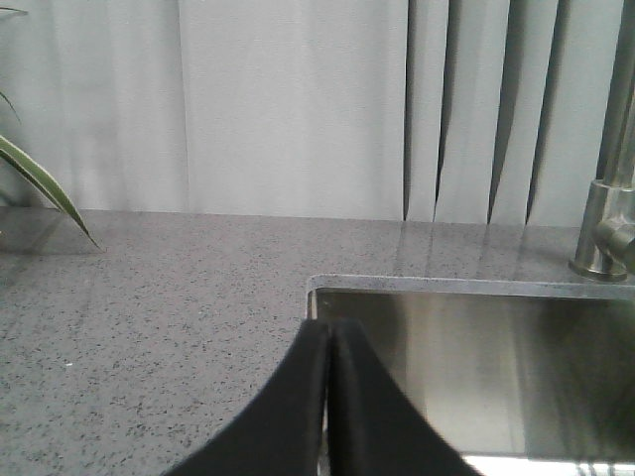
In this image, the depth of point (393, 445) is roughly 64 millimeters.
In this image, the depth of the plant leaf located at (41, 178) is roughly 434 millimeters.
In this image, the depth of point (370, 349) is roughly 93 millimeters.
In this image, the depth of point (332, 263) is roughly 478 millimeters.
